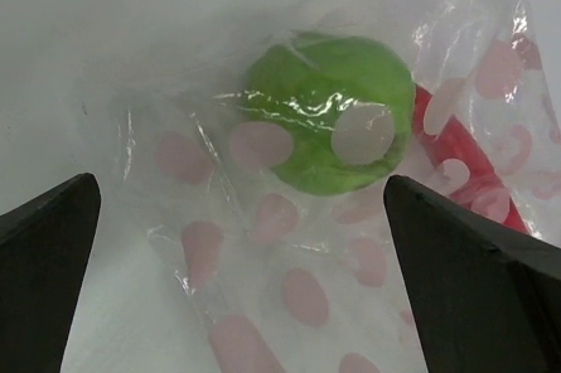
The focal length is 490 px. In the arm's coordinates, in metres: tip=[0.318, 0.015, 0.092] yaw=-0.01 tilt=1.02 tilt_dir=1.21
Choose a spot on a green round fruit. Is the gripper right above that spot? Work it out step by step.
Green round fruit: pixel (306, 80)
Where the gripper would land: (155, 178)
Error right in the image ≈ 0.041 m
Error up in the image ≈ 0.040 m
Image right, in the arm's axes = (cos(yaw), sin(yaw)) = (cos(-0.01), sin(-0.01)) = (1.000, -0.010)
Image up, in the arm's axes = (-sin(yaw), cos(yaw)) = (0.010, 1.000)
Move = error right · image right + error up · image up = 0.041 · (1.000, -0.010) + 0.040 · (0.010, 1.000) = (0.041, 0.040) m
Goal = tip + move = (0.318, 0.015) + (0.041, 0.040) = (0.359, 0.055) m
Length of the move = √(0.041² + 0.040²) = 0.057 m
Lined up (within 0.02 m)? 0.057 ≥ 0.02, so no
